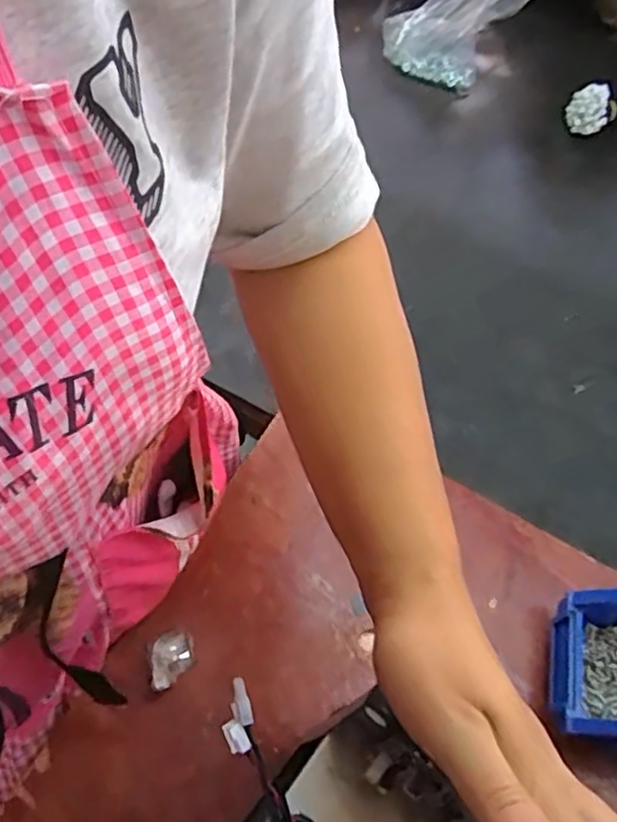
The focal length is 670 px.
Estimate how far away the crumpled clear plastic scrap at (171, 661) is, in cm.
50.1
